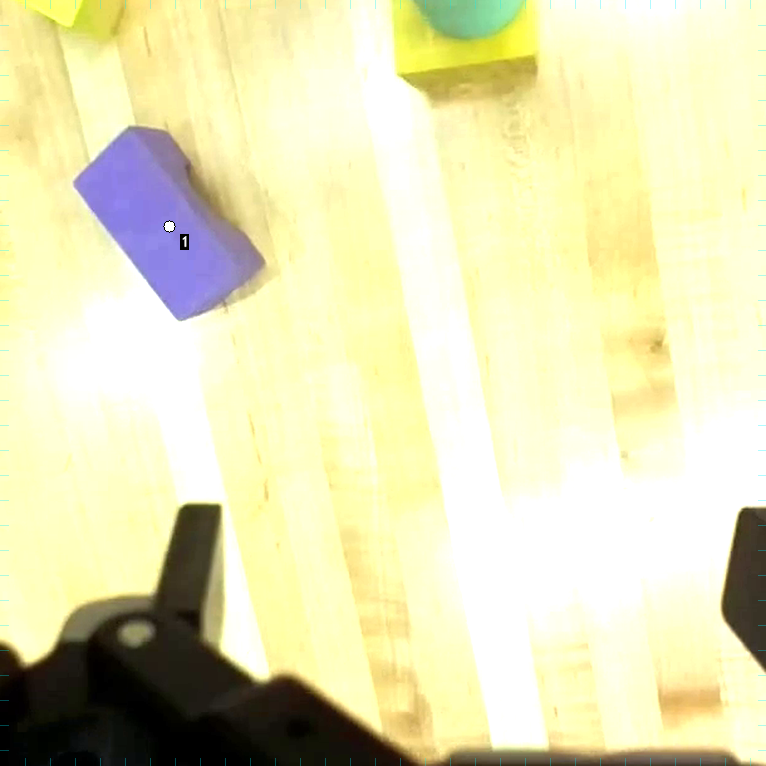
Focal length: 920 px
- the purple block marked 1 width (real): 4.2 centimetres
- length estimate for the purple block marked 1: 8.0 centimetres
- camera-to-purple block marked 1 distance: 38.6 centimetres
